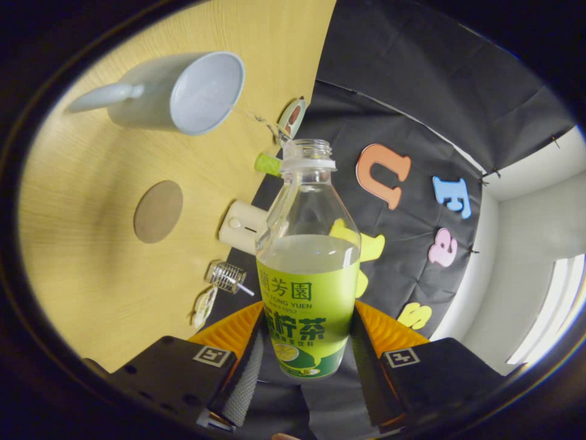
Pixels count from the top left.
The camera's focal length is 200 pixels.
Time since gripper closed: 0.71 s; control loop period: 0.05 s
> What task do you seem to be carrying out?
I seem to be holding an open drink bottle, perhaps to pour from it or move it.
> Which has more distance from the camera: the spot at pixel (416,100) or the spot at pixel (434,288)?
The spot at pixel (434,288) lies farther out.
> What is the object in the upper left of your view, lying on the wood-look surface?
A pale cup with a handle
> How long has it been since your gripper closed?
0.71 s
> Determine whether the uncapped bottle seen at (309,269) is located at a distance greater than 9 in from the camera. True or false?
False.
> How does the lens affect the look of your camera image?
Strong fisheye distortion with dark, rounded edges
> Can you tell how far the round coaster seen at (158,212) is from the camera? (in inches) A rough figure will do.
Roughly 11 in.
